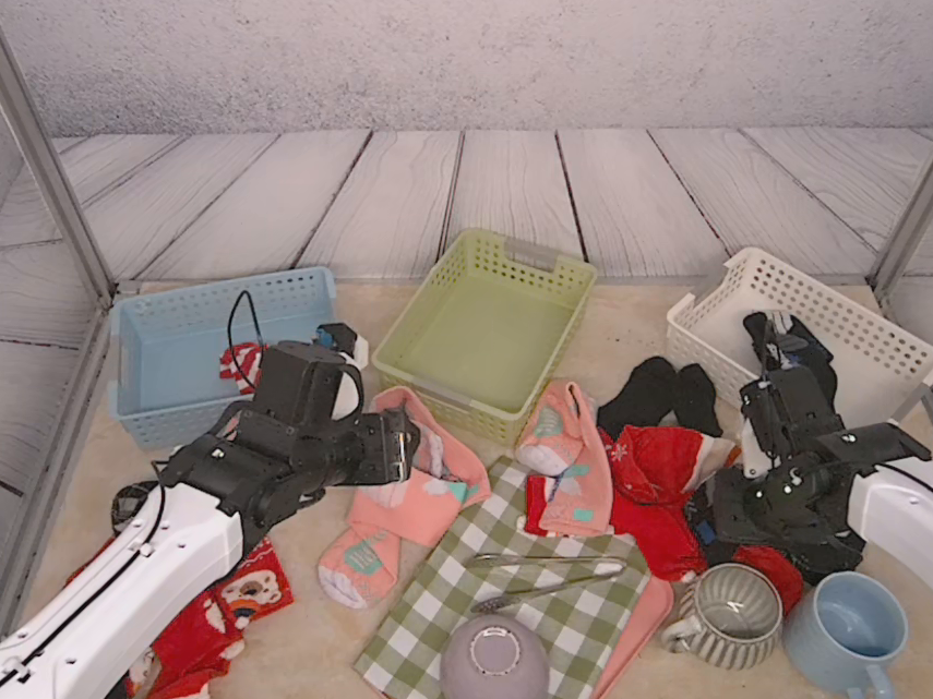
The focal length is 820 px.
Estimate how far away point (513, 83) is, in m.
1.04
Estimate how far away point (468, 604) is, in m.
0.90
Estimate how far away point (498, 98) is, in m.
1.05
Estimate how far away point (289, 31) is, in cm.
97.7
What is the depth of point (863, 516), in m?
0.59
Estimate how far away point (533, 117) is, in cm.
107.1
